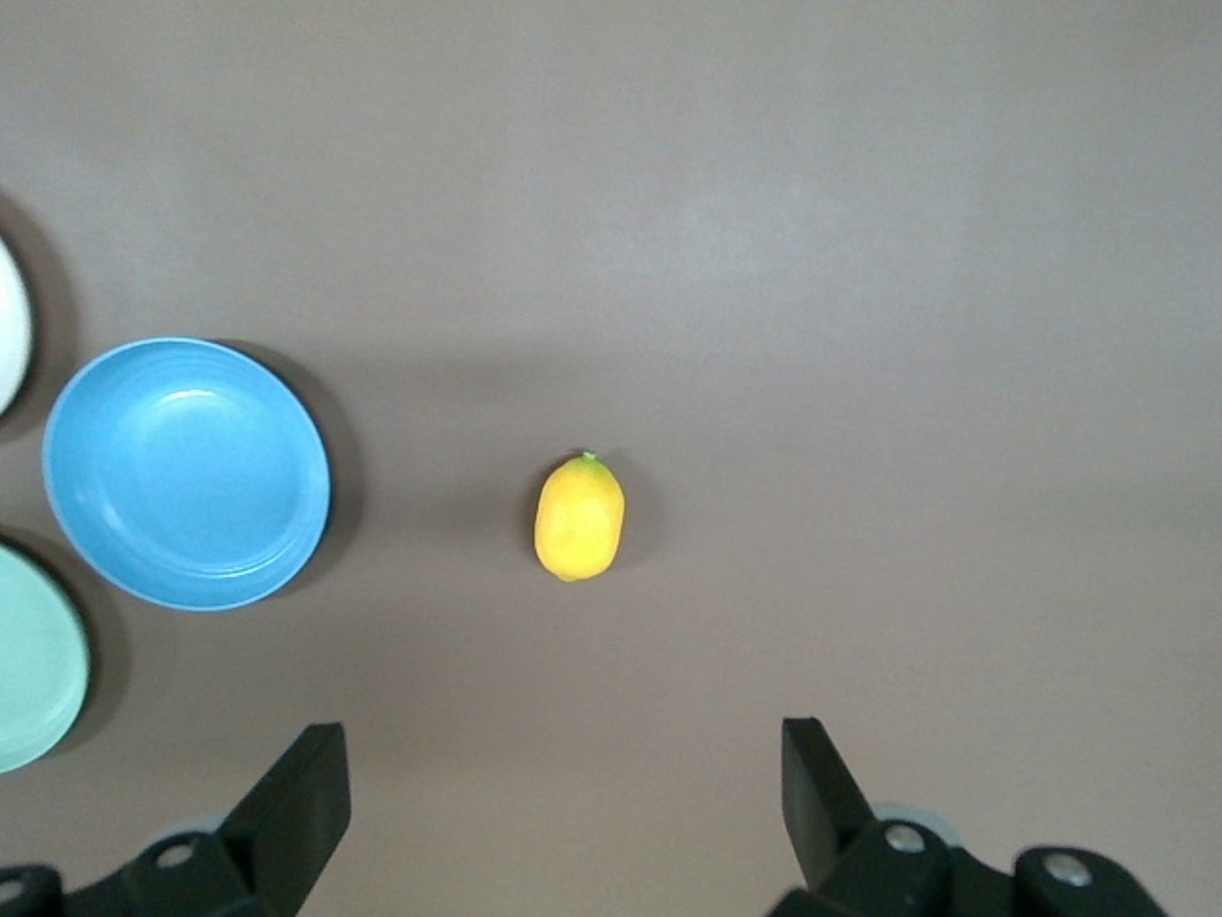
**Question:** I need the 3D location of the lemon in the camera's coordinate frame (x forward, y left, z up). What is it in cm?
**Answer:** (48.9, 2.4, -3.9)

